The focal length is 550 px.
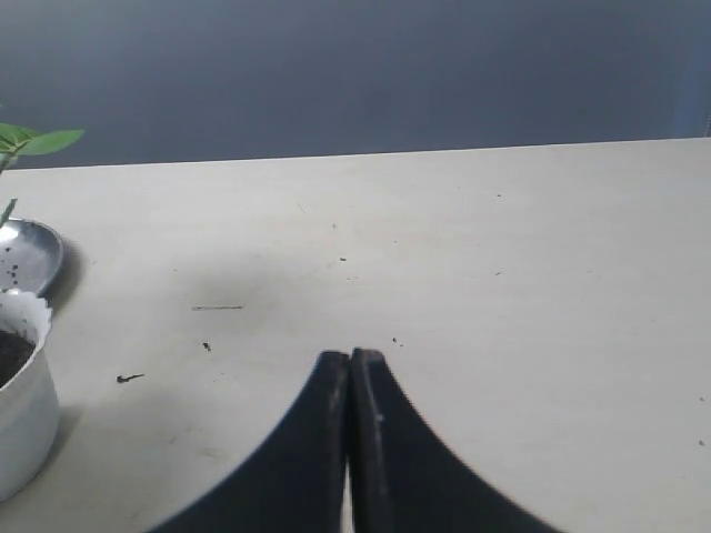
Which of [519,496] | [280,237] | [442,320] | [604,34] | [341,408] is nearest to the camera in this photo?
[341,408]

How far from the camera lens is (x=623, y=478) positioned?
0.958 feet

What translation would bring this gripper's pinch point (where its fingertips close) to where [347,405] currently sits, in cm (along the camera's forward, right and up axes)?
(-2.7, -0.1, 0.5)

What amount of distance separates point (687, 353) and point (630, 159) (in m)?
0.29

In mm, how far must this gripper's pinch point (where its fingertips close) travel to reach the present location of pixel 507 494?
211

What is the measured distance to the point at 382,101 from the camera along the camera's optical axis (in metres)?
0.92

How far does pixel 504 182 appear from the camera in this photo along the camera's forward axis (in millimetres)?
572

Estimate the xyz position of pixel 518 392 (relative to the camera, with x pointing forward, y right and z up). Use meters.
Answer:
(0.344, 0.102, -0.093)

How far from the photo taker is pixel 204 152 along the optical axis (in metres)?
0.98

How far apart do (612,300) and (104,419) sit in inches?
14.24

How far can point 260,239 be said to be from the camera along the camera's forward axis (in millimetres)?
520

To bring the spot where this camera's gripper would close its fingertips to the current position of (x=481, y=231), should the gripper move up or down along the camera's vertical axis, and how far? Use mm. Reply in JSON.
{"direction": "up", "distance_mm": 44}

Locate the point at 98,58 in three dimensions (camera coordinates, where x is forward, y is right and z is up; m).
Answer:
(0.896, -0.415, 0.302)

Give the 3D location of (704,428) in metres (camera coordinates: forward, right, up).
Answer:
(0.313, 0.199, -0.104)

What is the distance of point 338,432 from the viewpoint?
0.276 ft

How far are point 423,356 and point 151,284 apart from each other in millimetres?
246

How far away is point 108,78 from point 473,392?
83.0 cm

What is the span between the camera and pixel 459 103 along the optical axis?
0.92 m

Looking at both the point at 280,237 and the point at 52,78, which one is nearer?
the point at 280,237

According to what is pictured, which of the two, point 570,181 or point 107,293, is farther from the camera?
point 570,181

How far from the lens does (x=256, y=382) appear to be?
0.37 m

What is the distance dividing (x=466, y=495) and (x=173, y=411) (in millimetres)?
324

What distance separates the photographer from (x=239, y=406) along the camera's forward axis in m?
0.35

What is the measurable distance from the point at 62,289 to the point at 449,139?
0.67 metres

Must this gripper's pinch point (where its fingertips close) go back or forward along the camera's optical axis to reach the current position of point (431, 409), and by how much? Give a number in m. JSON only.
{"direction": "forward", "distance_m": 0.218}

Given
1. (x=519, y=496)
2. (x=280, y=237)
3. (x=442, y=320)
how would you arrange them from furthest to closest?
(x=280, y=237) → (x=442, y=320) → (x=519, y=496)
